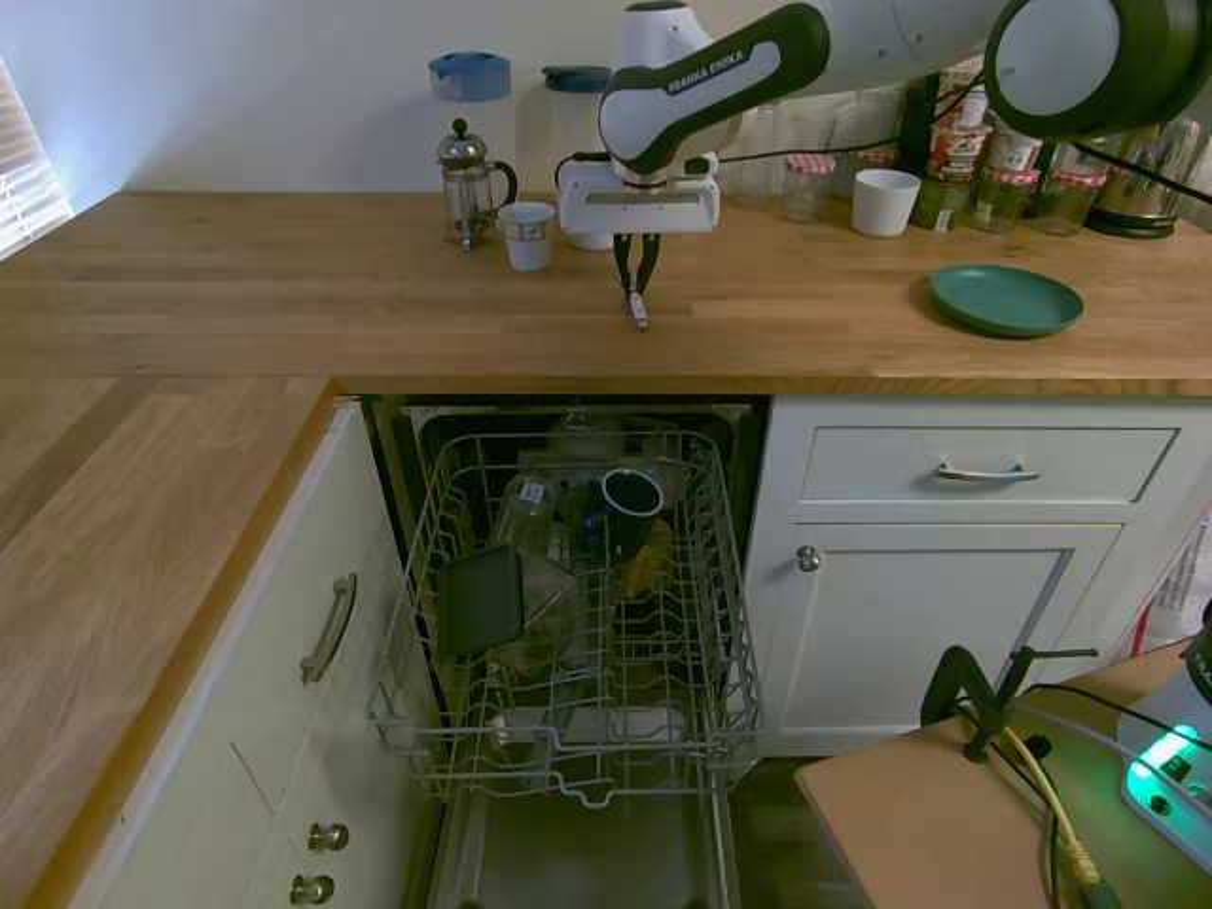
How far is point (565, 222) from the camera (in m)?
0.928
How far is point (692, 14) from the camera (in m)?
0.778
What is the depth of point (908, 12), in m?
0.555
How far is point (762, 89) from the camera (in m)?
0.627
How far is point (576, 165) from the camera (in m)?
0.896
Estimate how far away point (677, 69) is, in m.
0.670
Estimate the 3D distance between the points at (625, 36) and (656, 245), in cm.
25.1
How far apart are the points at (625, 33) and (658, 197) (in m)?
0.189
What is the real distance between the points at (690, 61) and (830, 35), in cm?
12.5
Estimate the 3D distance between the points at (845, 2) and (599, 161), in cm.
37.0
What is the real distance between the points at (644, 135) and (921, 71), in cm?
24.5
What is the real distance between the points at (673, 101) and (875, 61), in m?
0.178
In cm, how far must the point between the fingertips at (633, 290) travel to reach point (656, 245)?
7.7
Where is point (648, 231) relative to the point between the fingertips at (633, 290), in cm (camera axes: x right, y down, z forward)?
1.7, -6.0, -6.9
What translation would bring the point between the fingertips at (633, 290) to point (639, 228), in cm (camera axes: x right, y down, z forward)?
0.4, -6.1, -8.1
